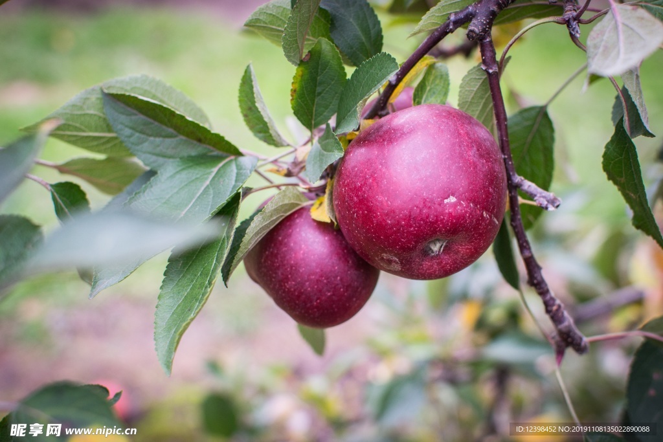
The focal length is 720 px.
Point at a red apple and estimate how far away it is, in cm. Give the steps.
Location: (421, 192)
Edges: (362, 257), (480, 125)
Size in pixels = sqrt((480 - 362)^2 + (257 - 125)^2) = 177 px
Physical size: about 7.5 cm
Depth = focal length * physical size / size in pixels = 720 * 7.5 / 177 = 30.5 cm
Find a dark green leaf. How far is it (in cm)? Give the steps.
Location: (95, 121)
Edges: (24, 129), (184, 94)
Size in pixels = sqrt((184 - 24)^2 + (129 - 94)^2) = 164 px
Physical size: about 8.5 cm
Depth = focal length * physical size / size in pixels = 720 * 8.5 / 164 = 37.3 cm
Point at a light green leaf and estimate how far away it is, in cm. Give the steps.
Location: (190, 285)
Edges: (158, 359), (238, 192)
Size in pixels = sqrt((238 - 158)^2 + (359 - 192)^2) = 185 px
Physical size: about 7.8 cm
Depth = focal length * physical size / size in pixels = 720 * 7.8 / 185 = 30.4 cm
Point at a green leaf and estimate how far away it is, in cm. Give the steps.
Location: (112, 241)
Edges: (35, 251), (213, 227)
Size in pixels = sqrt((213 - 35)^2 + (251 - 227)^2) = 180 px
Physical size: about 6.0 cm
Depth = focal length * physical size / size in pixels = 720 * 6.0 / 180 = 24.0 cm
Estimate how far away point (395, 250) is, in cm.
31.0
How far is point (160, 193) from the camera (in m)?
0.329
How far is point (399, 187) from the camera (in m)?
0.302
